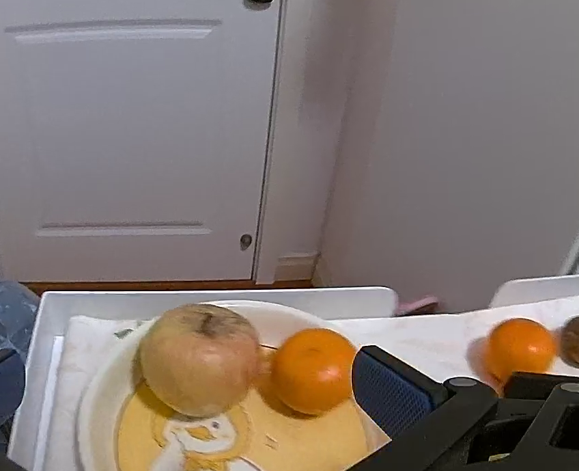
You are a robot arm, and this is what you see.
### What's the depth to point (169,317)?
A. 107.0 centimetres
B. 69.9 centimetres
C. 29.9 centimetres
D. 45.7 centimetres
C

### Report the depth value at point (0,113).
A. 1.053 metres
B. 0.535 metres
A

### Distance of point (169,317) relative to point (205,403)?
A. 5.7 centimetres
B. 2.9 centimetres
A

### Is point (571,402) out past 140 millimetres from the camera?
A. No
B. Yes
A

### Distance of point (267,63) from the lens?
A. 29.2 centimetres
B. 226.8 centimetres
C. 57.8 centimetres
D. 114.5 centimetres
D

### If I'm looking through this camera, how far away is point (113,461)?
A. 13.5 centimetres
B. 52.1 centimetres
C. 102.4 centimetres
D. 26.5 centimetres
D

